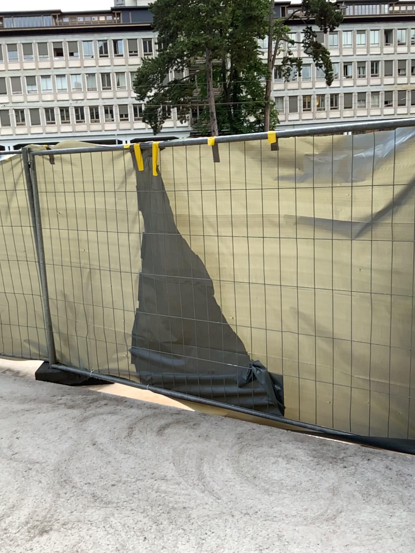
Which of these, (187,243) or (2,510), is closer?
(2,510)

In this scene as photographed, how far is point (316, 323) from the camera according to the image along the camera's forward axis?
330 cm

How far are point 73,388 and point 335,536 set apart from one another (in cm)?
244

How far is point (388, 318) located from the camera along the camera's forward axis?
2.97 m

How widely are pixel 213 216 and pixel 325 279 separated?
84 centimetres

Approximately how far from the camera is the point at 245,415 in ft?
11.3

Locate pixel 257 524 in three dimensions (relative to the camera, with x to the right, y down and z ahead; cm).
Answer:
(22, 108, 228)

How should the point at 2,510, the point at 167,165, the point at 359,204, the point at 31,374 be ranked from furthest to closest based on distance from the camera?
the point at 31,374
the point at 167,165
the point at 359,204
the point at 2,510

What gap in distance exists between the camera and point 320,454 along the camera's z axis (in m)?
2.82

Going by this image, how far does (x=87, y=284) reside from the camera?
4348mm

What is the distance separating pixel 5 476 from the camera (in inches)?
111

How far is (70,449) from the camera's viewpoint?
3.05m

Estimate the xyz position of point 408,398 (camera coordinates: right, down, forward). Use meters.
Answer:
(1.14, 0.69, 2.97)

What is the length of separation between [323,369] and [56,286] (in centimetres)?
246

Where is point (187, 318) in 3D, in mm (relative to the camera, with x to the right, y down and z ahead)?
(-145, 299, 3707)

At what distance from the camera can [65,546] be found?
2.23 m

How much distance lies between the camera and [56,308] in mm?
4544

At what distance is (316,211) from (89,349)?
230 centimetres

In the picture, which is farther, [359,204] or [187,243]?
[187,243]

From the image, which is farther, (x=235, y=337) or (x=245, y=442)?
(x=235, y=337)

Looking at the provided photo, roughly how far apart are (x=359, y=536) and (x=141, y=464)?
3.93 feet

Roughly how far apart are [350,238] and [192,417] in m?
1.51

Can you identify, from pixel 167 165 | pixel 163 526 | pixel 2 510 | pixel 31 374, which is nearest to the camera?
pixel 163 526
